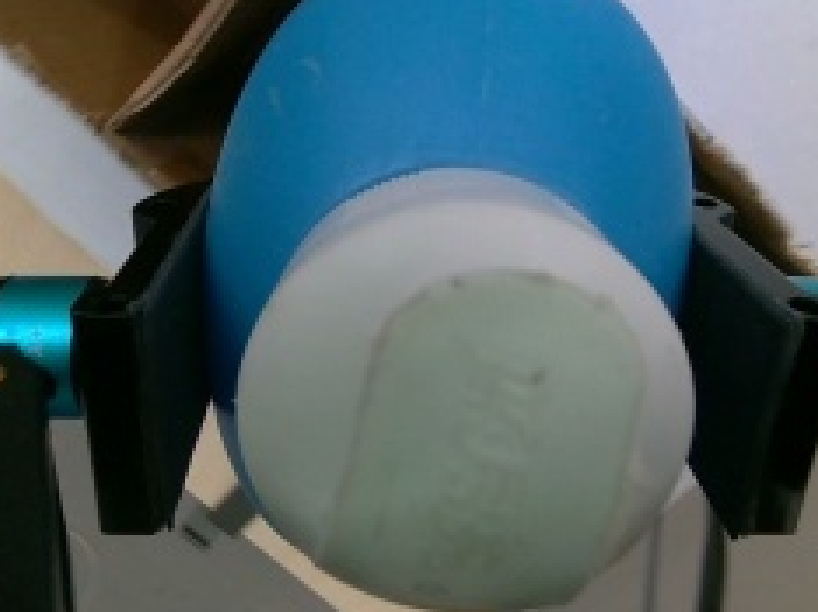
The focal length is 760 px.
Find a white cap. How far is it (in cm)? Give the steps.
Position in the image: (466, 372)
Edge pixels: (293, 260), (629, 540)
Size in the image = √((629 − 293)² + (540 − 260)²) = 437 px
True size ≈ 3.8 cm
Depth = focal length × true size / size in the image = 760 × 3.8 / 437 = 6.6 cm
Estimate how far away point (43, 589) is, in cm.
5.0
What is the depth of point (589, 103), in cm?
8.5
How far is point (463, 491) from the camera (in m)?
0.065
